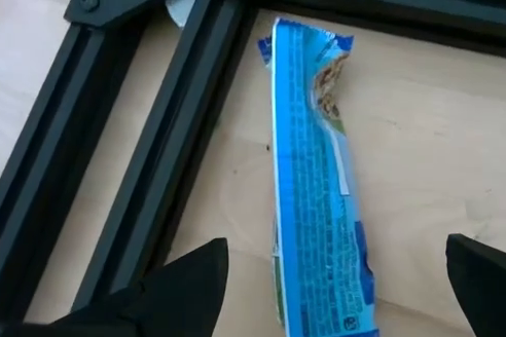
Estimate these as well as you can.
(1) Is the black frame rail at x=155, y=154 leftwards compared to the claw? True or false?
Solution: true
(2) How deep is the blue granola bar at x=317, y=195 relative to the fingertips, in the gripper's pointing direction? Round it. Tell me briefly.
Solution: Something like 1 centimetre.
(3) Point the gripper at the blue granola bar at x=317, y=195: going by the camera picture, up or down? Answer in a sentence.
Solution: It's up.
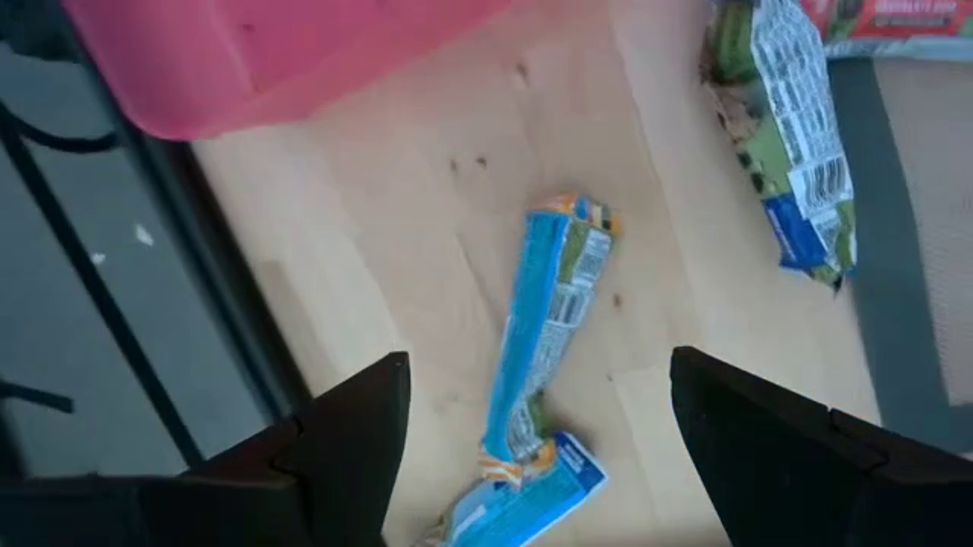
(4) Is the longer blue bar at x=543, y=330 leftwards compared to the claw? True or false?
Solution: false
(5) How deep is the longer blue bar at x=543, y=330 relative to the fingertips, in the gripper's pointing direction? Round it. Tell me briefly.
Solution: Something like 10 centimetres.
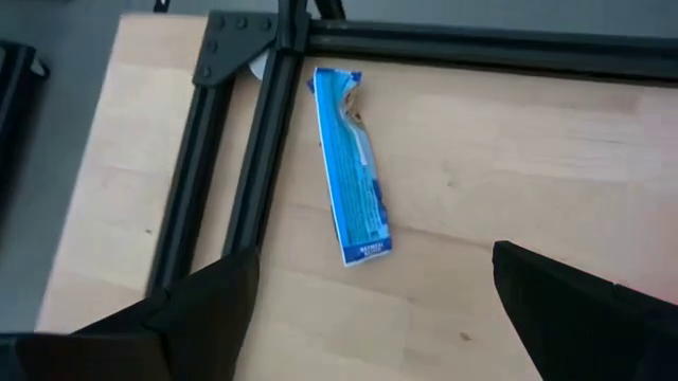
(6) Is the black frame rail at x=262, y=150 leftwards compared to the claw? True or false?
Solution: true
(7) How deep is the blue bar at x=352, y=163 relative to the fingertips, in the gripper's pointing direction? Round it. Tell me briefly.
Solution: Something like 12 centimetres.
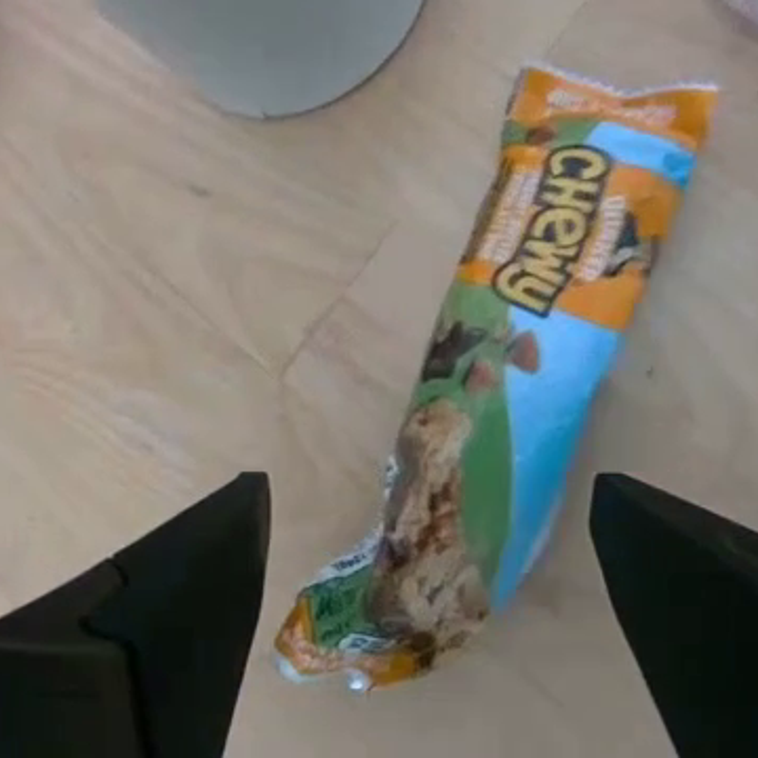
(8) Is the orange-ended bar at x=508, y=369 leftwards compared to the claw? True or false?
Solution: false
(9) How deep is the orange-ended bar at x=508, y=369 relative to the fingertips, in the gripper's pointing direction? Round it. Tell me briefly.
Solution: Something like 2 centimetres.
